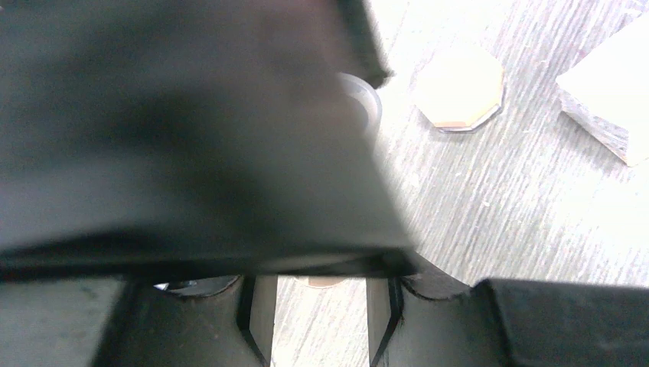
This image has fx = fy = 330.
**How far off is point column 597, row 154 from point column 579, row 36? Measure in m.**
Estimated: 0.092 metres.

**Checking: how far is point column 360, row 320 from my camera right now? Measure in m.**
Estimated at 0.295 metres.

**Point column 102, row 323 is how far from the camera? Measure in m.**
Around 0.032 metres.

